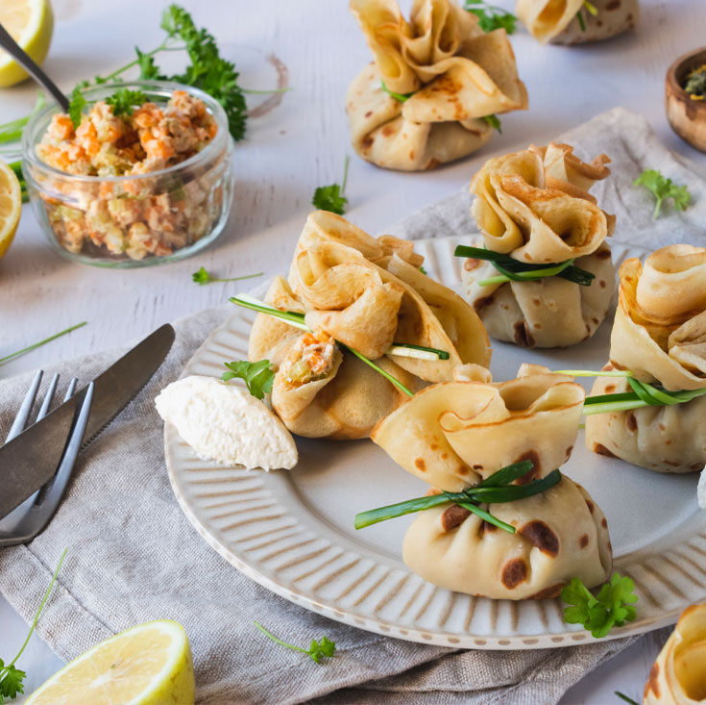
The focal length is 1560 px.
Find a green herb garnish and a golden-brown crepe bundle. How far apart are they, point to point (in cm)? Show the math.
Green herb garnish: pixel (470, 497), depth: about 56.2 cm
Golden-brown crepe bundle: pixel (484, 427), depth: about 54.0 cm
Difference in the image plane: about 2.6 cm
Depth difference = 56.2 - 54.0 = 2.2 cm
Straight-line distance = sqrt(difference in the image plane^2 + depth difference^2) = sqrt(2.6^2 + 2.2^2) = 3.4 cm
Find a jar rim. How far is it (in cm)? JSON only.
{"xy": [143, 87], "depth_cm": 86.6}
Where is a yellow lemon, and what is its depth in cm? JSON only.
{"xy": [128, 671], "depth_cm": 54.4}
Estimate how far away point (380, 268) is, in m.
0.633
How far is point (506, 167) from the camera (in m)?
0.674
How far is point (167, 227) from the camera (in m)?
0.804
